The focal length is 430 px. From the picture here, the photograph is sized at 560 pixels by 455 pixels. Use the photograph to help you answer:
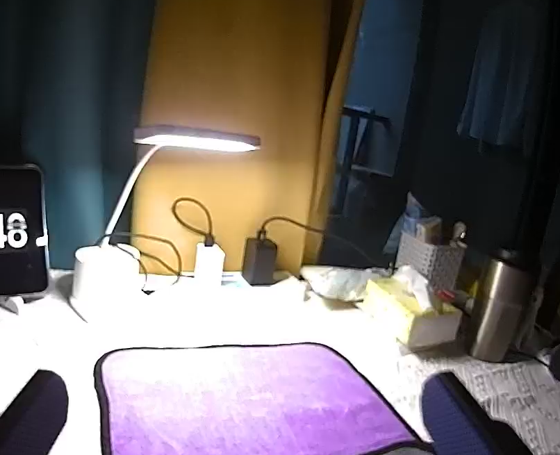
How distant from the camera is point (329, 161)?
0.67m

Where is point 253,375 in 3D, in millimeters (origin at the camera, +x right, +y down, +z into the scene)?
(-28, 166, 457)

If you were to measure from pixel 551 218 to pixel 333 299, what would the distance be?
951 mm

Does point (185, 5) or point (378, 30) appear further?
point (378, 30)

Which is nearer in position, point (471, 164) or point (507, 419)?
point (507, 419)

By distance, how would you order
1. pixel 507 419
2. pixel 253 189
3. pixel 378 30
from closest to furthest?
pixel 507 419 < pixel 253 189 < pixel 378 30

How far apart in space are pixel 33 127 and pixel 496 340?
2.403 feet

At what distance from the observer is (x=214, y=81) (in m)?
0.57

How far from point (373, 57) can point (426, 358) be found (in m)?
2.41

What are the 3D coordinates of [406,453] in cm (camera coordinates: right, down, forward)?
(12.4, 21.1, 35.1)

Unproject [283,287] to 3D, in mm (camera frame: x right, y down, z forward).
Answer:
(6, 95, 674)

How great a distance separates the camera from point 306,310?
66.0 cm

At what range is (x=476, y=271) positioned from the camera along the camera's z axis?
81.8cm

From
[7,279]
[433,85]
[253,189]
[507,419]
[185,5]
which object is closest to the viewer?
[507,419]

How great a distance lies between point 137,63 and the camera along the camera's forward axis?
1.806ft

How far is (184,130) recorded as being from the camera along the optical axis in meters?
0.41

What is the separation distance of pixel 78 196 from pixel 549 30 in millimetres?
1429

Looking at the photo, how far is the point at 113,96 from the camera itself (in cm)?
55.4

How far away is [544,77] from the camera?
1147 mm

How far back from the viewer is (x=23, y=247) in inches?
19.59

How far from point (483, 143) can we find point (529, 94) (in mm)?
386

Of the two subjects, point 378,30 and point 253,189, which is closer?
point 253,189

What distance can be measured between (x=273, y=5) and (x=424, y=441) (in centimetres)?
56.9
